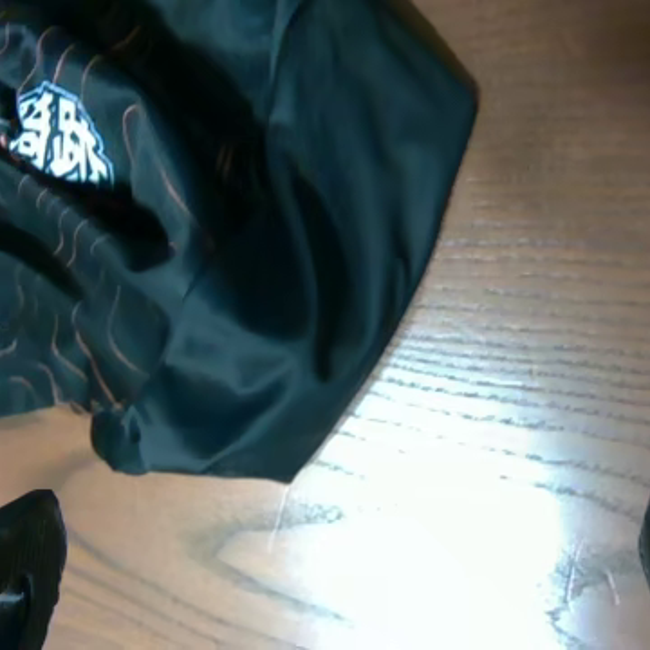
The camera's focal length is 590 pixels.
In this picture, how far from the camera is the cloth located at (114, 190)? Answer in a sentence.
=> The depth is 20.5 centimetres.
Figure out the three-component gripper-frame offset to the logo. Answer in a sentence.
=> The logo is 10.5 centimetres left, 4.3 centimetres up and 14.4 centimetres forward.
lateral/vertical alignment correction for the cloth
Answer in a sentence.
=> I'd say 8.3 centimetres left and 2.8 centimetres up.
